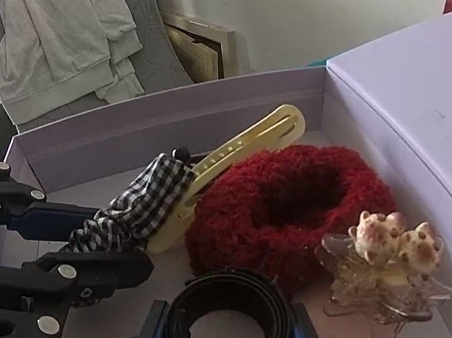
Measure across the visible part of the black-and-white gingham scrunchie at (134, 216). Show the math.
Physical size ≈ 2.4 cm
Opposite edges: (116, 197), (151, 236)
Apparent size = √((151 − 116)² + (236 − 197)²) = 52 px
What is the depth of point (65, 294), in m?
0.10
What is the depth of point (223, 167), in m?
0.17
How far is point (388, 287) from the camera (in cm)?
10.8
